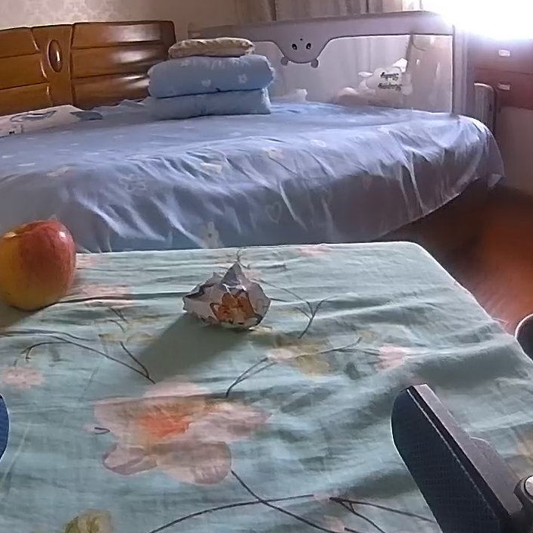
(1) Would cropping away the left half of the photo leave the apple in it?
A) yes B) no
Solution: B)
(2) If the apple started tipping sideways toward the crumpled printed wrapper, which side of the apple, right or left as the camera sees it, would need a brace?
A) left B) right
Solution: B)
